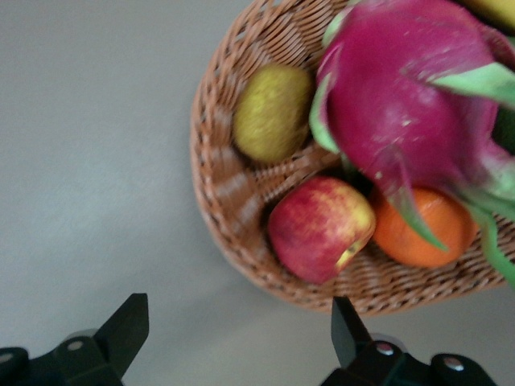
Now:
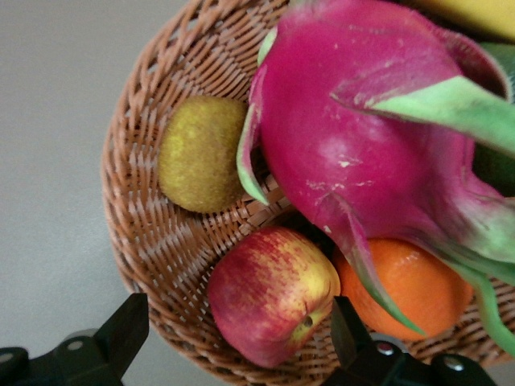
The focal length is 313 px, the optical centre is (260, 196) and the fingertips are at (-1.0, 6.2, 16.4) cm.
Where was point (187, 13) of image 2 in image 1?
out of view
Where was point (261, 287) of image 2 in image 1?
[322, 218]
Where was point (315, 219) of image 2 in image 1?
[369, 167]
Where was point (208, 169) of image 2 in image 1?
[282, 124]
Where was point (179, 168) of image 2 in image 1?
[258, 122]
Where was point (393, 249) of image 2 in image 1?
[423, 195]
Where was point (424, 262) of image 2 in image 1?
[445, 206]
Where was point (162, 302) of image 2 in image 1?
[233, 230]
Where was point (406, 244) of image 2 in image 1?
[434, 192]
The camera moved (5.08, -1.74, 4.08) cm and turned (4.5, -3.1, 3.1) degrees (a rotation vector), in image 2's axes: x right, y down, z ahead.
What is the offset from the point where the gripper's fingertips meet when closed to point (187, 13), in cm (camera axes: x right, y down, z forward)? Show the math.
Match in image 1: out of view, so can't triangulate
Estimated depth: about 15.9 cm
Right of the camera = (x - centre x) * depth / focal length = (187 - 260) * 15.9 / 313 = -3.7 cm
Down from the camera = (y - centre y) * depth / focal length = (13 - 196) * 15.9 / 313 = -9.3 cm
Offset = (right, down, depth) - fingertips = (-3.7, -9.3, 15.9) - (-1.0, 6.2, 16.4) = (-2.7, -15.5, -0.5) cm
If I closed now, would that point be between the fingertips? no
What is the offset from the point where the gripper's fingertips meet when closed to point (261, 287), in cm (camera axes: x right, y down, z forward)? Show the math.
Match in image 1: (322, 218)
Lens distortion: small
Without the rotation = (322, 218) rotated by (-4.5, 3.1, -3.1) degrees = (342, 239)
Parallax in x = 342 - 261 = 81 px
Pixels from centre = 342 - 260 = 82 px
Depth = (focal length * move right - pixels from centre * move ahead) / parallax = (313 * 5.08 - 82 * 4.08) / 81 = (1590.04 - 334.56) / 81 = 1255.48 / 81 = 15.5 cm
Right of the camera = (x - centre x) * depth / focal length = (261 - 260) * 15.5 / 313 = 0.0 cm
Down from the camera = (y - centre y) * depth / focal length = (287 - 196) * 15.5 / 313 = 4.5 cm
Offset = (right, down, depth) - fingertips = (0.0, 4.5, 15.5) - (-1.0, 6.2, 16.4) = (1.0, -1.7, -0.9) cm
If I closed now, would that point be between the fingertips? maybe
